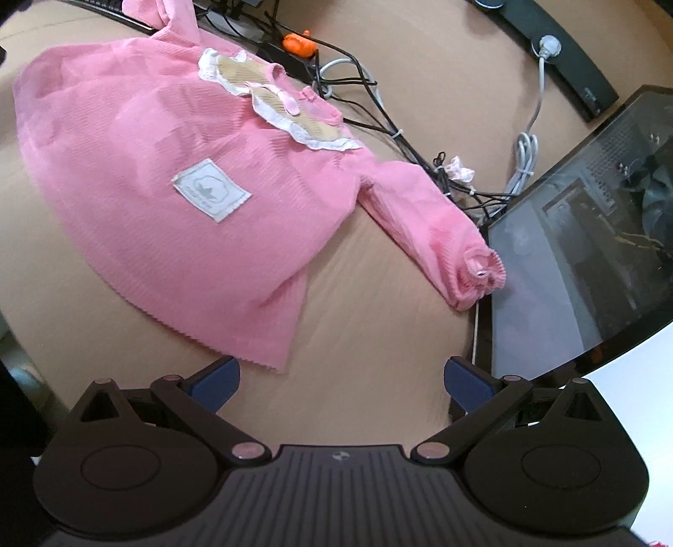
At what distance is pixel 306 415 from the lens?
6.53 inches

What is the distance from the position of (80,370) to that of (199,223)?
113 mm

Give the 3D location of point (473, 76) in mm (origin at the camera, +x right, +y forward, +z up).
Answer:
(214, 392, 346)

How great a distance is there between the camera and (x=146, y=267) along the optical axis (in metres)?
0.145

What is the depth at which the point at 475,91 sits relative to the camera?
0.406m

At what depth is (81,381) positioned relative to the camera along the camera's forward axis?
102mm

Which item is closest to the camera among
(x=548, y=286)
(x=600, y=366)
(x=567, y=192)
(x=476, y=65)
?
(x=600, y=366)

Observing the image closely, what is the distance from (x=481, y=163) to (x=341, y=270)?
1.261 feet

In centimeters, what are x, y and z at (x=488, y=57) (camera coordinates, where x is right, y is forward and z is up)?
(23.6, 36.2, 37.2)

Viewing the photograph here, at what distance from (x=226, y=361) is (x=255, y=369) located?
0.155ft

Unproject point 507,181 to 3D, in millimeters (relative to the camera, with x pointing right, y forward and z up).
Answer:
(289, 470, 187)

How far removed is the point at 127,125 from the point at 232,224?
0.411 feet

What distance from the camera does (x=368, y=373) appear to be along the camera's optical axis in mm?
209

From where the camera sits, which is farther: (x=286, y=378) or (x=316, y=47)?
(x=316, y=47)

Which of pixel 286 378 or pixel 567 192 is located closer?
pixel 286 378

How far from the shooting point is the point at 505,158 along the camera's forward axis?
45.1 centimetres

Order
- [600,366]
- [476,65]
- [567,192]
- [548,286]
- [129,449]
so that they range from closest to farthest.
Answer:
[129,449] → [600,366] → [548,286] → [567,192] → [476,65]

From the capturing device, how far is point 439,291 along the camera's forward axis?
32.3 cm

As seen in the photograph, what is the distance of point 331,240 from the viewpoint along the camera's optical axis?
0.264 meters

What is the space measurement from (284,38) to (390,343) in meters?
0.520

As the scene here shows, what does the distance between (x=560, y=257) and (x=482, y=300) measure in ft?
0.324

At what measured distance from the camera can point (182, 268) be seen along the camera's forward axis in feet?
0.518

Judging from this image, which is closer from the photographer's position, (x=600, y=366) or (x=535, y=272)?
(x=600, y=366)
